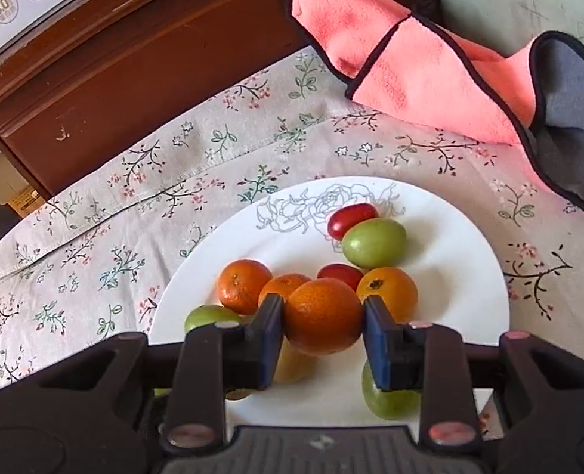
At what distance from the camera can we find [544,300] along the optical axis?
208 millimetres

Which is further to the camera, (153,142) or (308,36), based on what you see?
(153,142)

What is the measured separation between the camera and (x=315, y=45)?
364 millimetres

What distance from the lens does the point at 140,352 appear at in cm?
8.7

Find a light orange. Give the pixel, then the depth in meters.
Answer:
(323, 316), 0.132 meters

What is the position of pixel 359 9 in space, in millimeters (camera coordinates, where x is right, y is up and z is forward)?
(54, 188, 330)

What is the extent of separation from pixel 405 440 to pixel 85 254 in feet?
1.30

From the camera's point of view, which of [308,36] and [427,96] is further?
[308,36]

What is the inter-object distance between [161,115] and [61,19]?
0.14 metres

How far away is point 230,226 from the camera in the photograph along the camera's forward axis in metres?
0.31

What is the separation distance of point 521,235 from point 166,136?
303 millimetres

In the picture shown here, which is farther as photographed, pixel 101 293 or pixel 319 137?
pixel 319 137

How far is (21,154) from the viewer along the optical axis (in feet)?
1.29

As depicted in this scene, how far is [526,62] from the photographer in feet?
0.86

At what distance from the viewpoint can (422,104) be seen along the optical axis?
326mm

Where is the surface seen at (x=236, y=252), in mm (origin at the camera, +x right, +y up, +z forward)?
(-38, -11, 300)

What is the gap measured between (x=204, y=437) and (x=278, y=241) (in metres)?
0.24

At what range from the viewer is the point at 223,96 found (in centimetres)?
38.1
